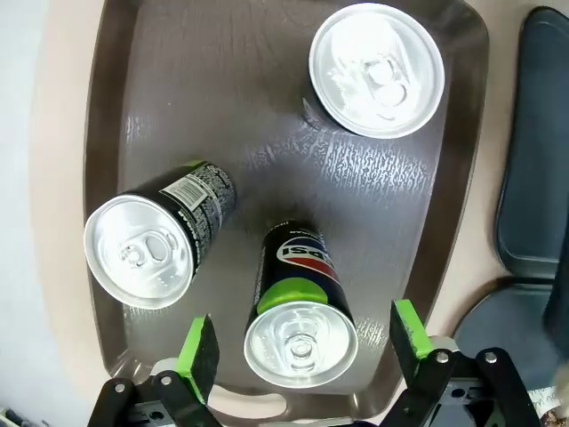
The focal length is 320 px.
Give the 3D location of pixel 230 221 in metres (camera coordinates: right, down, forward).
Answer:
(-0.041, 0.003, 0.245)

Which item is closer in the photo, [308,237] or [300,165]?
[308,237]

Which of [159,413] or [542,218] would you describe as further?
[542,218]

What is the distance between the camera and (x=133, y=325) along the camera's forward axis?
0.277 meters

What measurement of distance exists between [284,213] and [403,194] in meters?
0.093

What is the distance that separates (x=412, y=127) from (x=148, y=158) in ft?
0.640

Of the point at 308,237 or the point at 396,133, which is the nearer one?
the point at 396,133

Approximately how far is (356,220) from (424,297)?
9.0 cm

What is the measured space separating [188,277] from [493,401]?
0.398 feet

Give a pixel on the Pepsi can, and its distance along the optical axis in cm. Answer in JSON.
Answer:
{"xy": [300, 334], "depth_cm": 12.8}

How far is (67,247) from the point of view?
254 millimetres

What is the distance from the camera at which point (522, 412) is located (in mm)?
58

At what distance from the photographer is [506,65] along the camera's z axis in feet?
0.678

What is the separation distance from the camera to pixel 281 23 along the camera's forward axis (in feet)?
0.667

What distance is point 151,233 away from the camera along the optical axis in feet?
0.401

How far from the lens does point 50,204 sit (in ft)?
0.795

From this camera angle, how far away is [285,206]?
24.2 cm

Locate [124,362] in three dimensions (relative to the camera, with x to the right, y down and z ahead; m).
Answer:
(-0.168, 0.151, 0.286)
